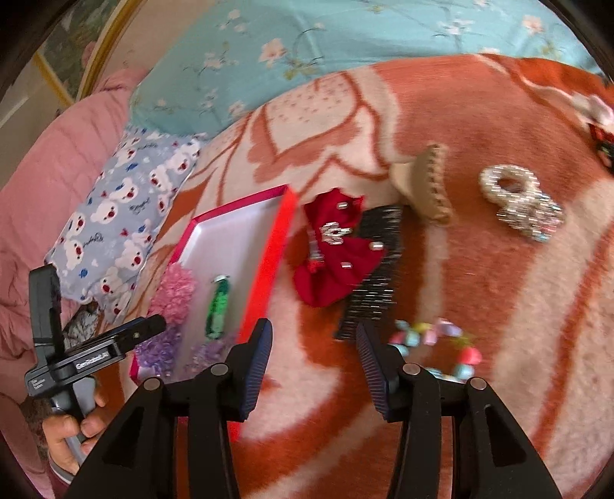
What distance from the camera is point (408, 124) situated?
277mm

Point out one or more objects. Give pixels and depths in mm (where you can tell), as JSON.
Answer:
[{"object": "pastel bead bracelet", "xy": [433, 342]}, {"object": "red bow", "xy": [337, 250], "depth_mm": 210}]

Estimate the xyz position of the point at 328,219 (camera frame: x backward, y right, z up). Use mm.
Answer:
(-233, 17, 44)

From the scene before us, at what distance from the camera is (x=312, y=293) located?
8.29 inches

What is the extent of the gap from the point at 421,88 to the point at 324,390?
43.5cm

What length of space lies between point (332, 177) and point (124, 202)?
1.568 feet

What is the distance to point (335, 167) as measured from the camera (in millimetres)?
305

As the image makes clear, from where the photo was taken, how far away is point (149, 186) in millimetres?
457

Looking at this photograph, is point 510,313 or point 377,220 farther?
point 377,220

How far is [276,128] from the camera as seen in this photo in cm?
42.0

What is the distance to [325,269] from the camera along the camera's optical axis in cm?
20.7

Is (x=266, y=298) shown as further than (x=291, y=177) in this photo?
No

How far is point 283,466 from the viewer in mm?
135

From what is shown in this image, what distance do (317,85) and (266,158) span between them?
0.587 ft

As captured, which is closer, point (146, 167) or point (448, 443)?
point (448, 443)

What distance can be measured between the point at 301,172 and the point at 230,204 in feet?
0.375

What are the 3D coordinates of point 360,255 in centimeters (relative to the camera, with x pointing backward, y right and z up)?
(-20.3, 4.2, 0.7)

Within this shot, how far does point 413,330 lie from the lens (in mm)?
149
